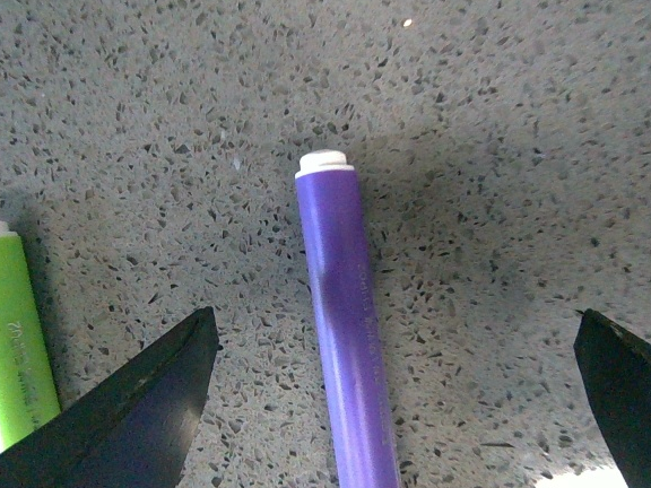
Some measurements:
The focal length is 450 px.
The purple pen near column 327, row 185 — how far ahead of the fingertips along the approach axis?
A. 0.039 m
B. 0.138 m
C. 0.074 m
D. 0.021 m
D
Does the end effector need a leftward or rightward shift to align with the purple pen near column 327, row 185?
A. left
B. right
A
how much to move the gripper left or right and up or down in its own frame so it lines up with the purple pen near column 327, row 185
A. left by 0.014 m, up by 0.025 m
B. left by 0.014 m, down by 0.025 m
A
